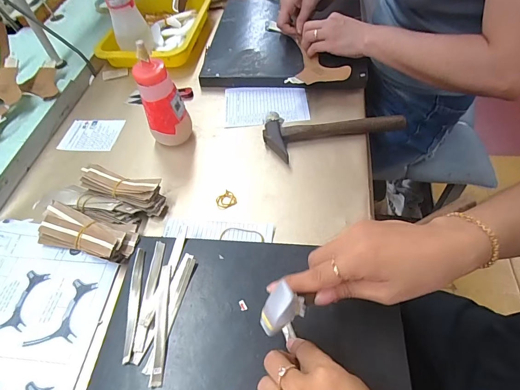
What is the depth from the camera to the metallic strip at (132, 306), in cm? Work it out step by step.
Edge pixels: (140, 247), (127, 364)
True size across the line of sight ≈ 12.9 cm
Size in the image = √((140 - 127)² + (364 - 247)²) = 118 px
Focal length ≈ 340 px
Depth = focal length · true size / size in the image = 340 · 12.9 / 118 = 37.2 cm
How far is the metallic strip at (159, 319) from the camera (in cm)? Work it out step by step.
Edge pixels: (167, 265), (156, 387)
True size across the line of sight ≈ 12.9 cm
Size in the image = √((167 - 156)² + (387 - 265)²) = 122 px
Depth = focal length · true size / size in the image = 340 · 12.9 / 122 = 36.0 cm
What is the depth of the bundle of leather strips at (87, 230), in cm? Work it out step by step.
Edge pixels: (42, 220), (133, 252)
True size across the line of sight ≈ 12.3 cm
Size in the image = √((133 - 42)² + (252 - 220)²) = 96 px
Depth = focal length · true size / size in the image = 340 · 12.3 / 96 = 43.6 cm
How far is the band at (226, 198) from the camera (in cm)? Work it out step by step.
Edge pixels: (217, 206), (234, 194)
True size across the line of sight ≈ 2.9 cm
Size in the image = √((234 - 217)² + (206 - 194)²) = 21 px
Depth = focal length · true size / size in the image = 340 · 2.9 / 21 = 47.0 cm
